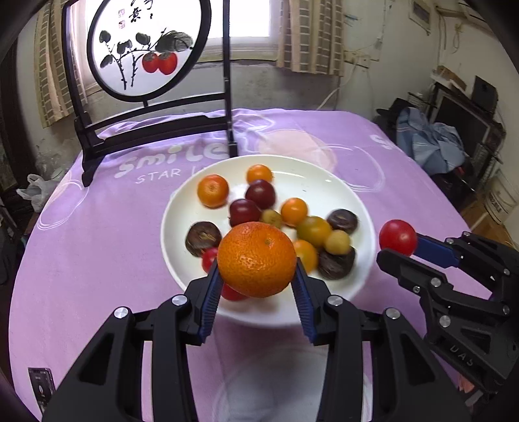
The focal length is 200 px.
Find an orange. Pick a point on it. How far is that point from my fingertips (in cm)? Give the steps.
Where the fingertips would meet: at (256, 265), depth ≈ 13.1 cm
Orange: at (256, 258), depth ≈ 9.3 cm
Forward = object depth - fingertip depth = 9.3 - 13.1 = -3.8 cm
Right of the fingertips ≈ 0.0 cm
Down from the fingertips ≈ -1.4 cm
Distance = √(forward² + right² + down²) = √((-3.8)² + 0.0² + (-1.4)²) = 4.0 cm
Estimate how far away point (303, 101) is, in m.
0.960
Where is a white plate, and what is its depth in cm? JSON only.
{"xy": [325, 194], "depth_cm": 28.5}
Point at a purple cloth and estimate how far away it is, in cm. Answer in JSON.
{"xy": [92, 258], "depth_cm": 20.4}
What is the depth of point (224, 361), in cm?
14.7
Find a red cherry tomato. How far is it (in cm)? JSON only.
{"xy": [397, 235], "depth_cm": 10.9}
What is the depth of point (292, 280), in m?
0.108
